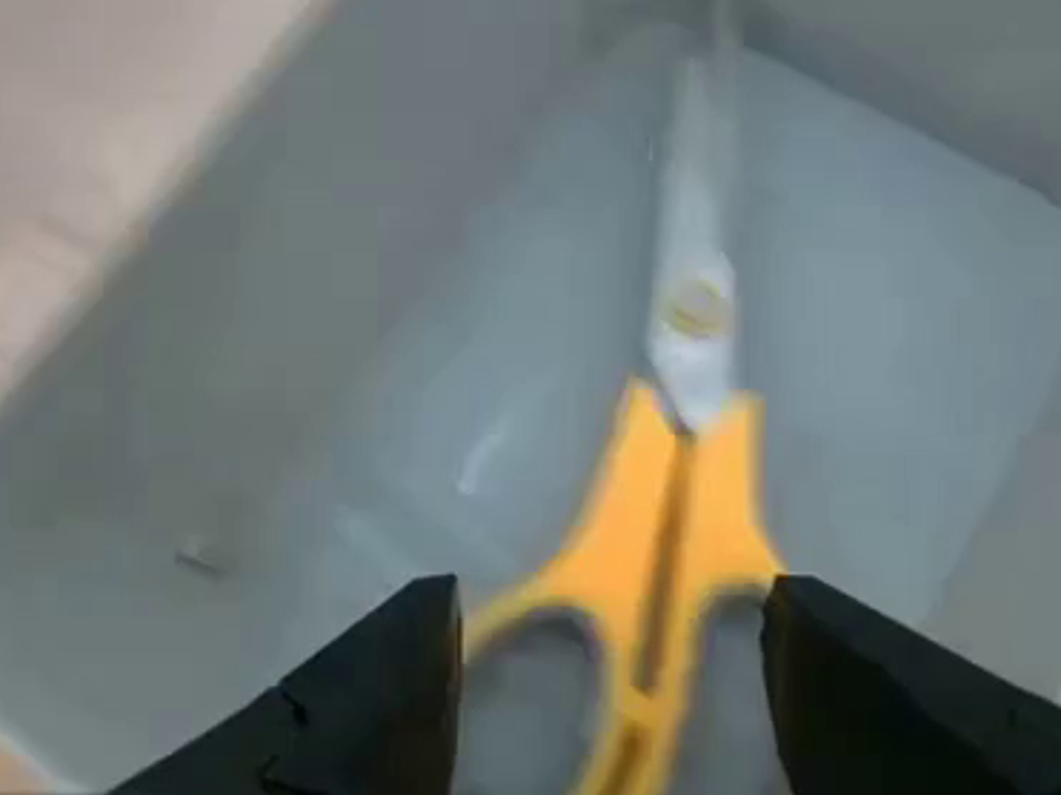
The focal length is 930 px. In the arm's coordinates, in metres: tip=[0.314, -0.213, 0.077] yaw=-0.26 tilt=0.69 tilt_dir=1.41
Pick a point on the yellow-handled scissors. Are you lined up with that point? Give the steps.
Yellow-handled scissors: pixel (673, 590)
Going straight down, the gripper lands at: (603, 646)
Error right in the picture ≈ 0.012 m
Error up in the picture ≈ 0.009 m
Picture right, in the arm's axes = (cos(yaw), sin(yaw)) = (cos(-0.26), sin(-0.26)) = (0.966, -0.257)
Picture up, in the arm's axes = (-sin(yaw), cos(yaw)) = (0.257, 0.966)
Move = error right · picture right + error up · picture up = 0.012 · (0.966, -0.257) + 0.009 · (0.257, 0.966) = (0.014, 0.006) m
Goal = tip + move = (0.314, -0.213) + (0.014, 0.006) = (0.328, -0.207) m
Distance to move = √(0.014² + 0.006²) = 0.015 m
Lined up (within 0.02 m)? 0.015 < 0.02, so yes
